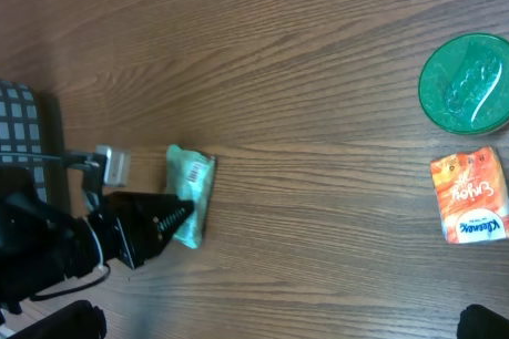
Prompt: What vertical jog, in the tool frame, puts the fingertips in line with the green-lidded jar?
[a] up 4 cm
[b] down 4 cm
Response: a

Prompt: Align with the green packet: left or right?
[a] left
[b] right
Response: a

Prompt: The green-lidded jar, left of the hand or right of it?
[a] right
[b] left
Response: a

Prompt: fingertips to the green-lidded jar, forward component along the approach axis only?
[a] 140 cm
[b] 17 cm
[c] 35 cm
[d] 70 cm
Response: b

